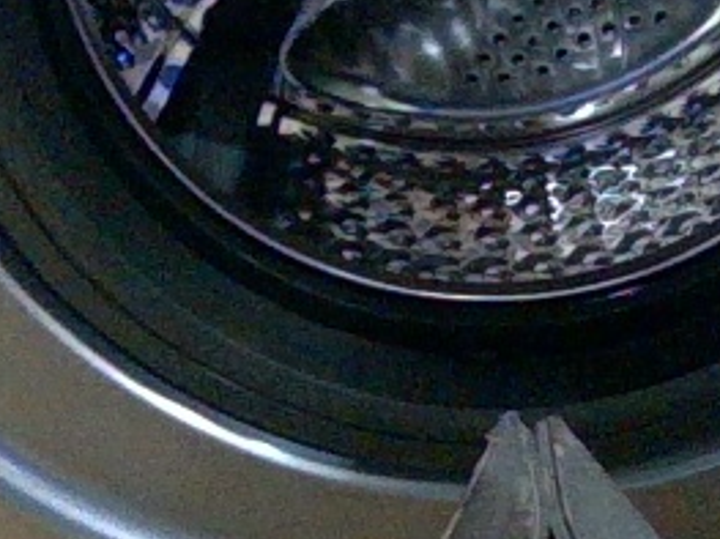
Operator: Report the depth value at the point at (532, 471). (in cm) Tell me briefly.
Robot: It's 8.8 cm away.
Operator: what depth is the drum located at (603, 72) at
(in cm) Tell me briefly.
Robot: Roughly 83.1 cm.
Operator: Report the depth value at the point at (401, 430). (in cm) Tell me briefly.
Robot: That's 42.6 cm.
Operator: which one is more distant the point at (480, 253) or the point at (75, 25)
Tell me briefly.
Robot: My answer is the point at (480, 253).
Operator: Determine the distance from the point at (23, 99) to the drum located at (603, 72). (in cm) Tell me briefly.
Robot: Roughly 57.0 cm.
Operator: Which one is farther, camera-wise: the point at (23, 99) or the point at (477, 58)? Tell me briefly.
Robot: The point at (477, 58), it's more distant.
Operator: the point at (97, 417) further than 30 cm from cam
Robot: yes
